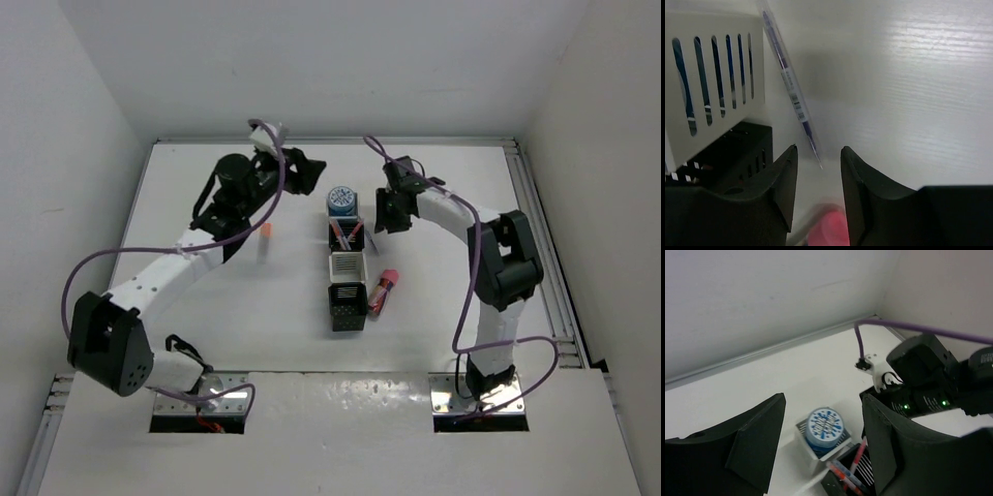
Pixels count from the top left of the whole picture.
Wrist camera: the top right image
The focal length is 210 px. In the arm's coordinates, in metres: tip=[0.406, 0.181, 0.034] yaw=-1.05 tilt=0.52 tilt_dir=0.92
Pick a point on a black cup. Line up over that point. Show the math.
Black cup: at (735, 154)
Spot straight below the gripper: (831, 123)
Offset right in the image: about -0.064 m
Offset up in the image: about -0.009 m
Image right, in the arm's axes = (cos(yaw), sin(yaw)) = (cos(-1.05), sin(-1.05)) = (0.498, -0.867)
Image up, in the arm's axes = (-sin(yaw), cos(yaw)) = (0.867, 0.498)
Move = offset right * image right + offset up * image up = -0.064 * (0.498, -0.867) + (-0.009) * (0.867, 0.498) = (-0.040, 0.051) m
New position = tip + move = (0.406, 0.181) + (-0.040, 0.051) = (0.366, 0.232) m
Length of the move = sqrt((-0.040)^2 + 0.051^2) = 0.065 m
Already lined up (within 0.02 m)? 0.065 >= 0.02, so no
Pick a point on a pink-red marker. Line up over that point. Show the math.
Pink-red marker: at (827, 232)
Spot straight below the gripper: (831, 123)
Offset right in the image: about 0.002 m
Offset up in the image: about -0.103 m
Image right, in the arm's axes = (cos(yaw), sin(yaw)) = (cos(-1.05), sin(-1.05)) = (0.498, -0.867)
Image up, in the arm's axes = (-sin(yaw), cos(yaw)) = (0.867, 0.498)
Move = offset right * image right + offset up * image up = 0.002 * (0.498, -0.867) + (-0.103) * (0.867, 0.498) = (-0.088, -0.053) m
New position = tip + move = (0.406, 0.181) + (-0.088, -0.053) = (0.318, 0.128) m
Length of the move = sqrt((-0.088)^2 + (-0.053)^2) = 0.103 m
Already lined up (within 0.02 m)? 0.103 >= 0.02, so no
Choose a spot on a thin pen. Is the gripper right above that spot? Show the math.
Thin pen: at (788, 81)
Spot straight below the gripper: (831, 123)
Offset right in the image: about -0.037 m
Offset up in the image: about 0.038 m
Image right, in the arm's axes = (cos(yaw), sin(yaw)) = (cos(-1.05), sin(-1.05)) = (0.498, -0.867)
Image up, in the arm's axes = (-sin(yaw), cos(yaw)) = (0.867, 0.498)
Move = offset right * image right + offset up * image up = -0.037 * (0.498, -0.867) + 0.038 * (0.867, 0.498) = (0.015, 0.051) m
New position = tip + move = (0.406, 0.181) + (0.015, 0.051) = (0.421, 0.232) m
Length of the move = sqrt(0.015^2 + 0.051^2) = 0.053 m
Lined up (within 0.02 m)? 0.053 >= 0.02, so no
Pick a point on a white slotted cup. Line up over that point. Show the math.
White slotted cup: at (710, 79)
Spot straight below the gripper: (831, 123)
Offset right in the image: about -0.058 m
Offset up in the image: about 0.051 m
Image right, in the arm's axes = (cos(yaw), sin(yaw)) = (cos(-1.05), sin(-1.05)) = (0.498, -0.867)
Image up, in the arm's axes = (-sin(yaw), cos(yaw)) = (0.867, 0.498)
Move = offset right * image right + offset up * image up = -0.058 * (0.498, -0.867) + 0.051 * (0.867, 0.498) = (0.015, 0.076) m
New position = tip + move = (0.406, 0.181) + (0.015, 0.076) = (0.421, 0.257) m
Length of the move = sqrt(0.015^2 + 0.076^2) = 0.077 m
Already lined up (within 0.02 m)? 0.077 >= 0.02, so no
